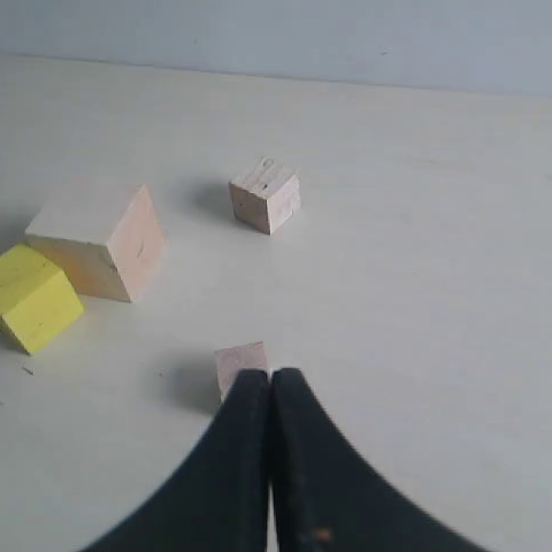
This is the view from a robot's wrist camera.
If someone at the camera is told to take the leftmost of the two, which do they pick, the yellow cube at (23, 288) or the small cube at (266, 192)?
Answer:
The yellow cube
On which side should I place a label so it sits over the yellow cube at (23, 288), left or right?
Answer:
Left
